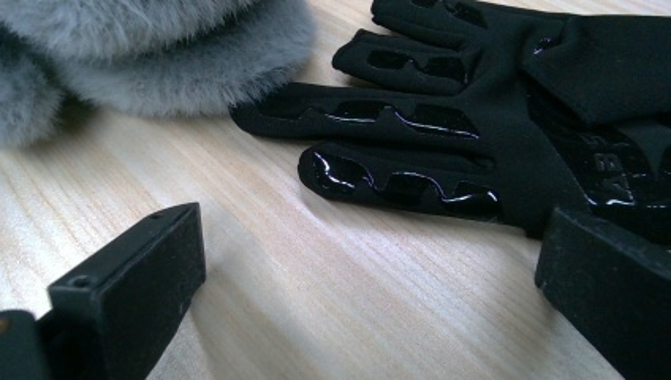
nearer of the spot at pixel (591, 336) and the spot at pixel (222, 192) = spot at pixel (591, 336)
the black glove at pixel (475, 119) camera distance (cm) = 10.4
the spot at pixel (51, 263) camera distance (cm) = 9.8
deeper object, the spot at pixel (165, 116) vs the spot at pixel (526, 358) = spot at pixel (165, 116)
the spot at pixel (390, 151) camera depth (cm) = 10.6
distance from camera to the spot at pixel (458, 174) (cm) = 10.1
